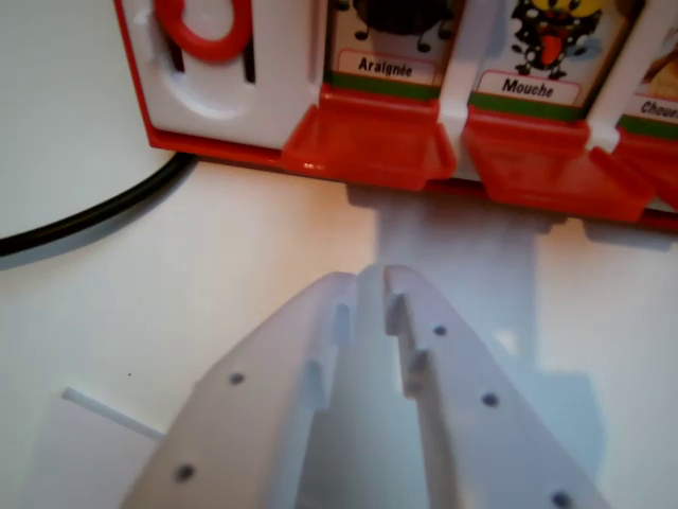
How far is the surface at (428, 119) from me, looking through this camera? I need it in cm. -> Looks like 7.8 centimeters.
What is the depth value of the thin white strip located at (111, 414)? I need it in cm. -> Roughly 9.9 centimeters.
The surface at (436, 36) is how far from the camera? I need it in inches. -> It's roughly 3.0 inches from the lens.
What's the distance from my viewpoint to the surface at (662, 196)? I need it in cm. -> Roughly 6.3 centimeters from the viewpoint.
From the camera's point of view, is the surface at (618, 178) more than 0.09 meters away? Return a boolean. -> False
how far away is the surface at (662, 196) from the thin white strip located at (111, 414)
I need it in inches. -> The distance is about 5.3 inches.
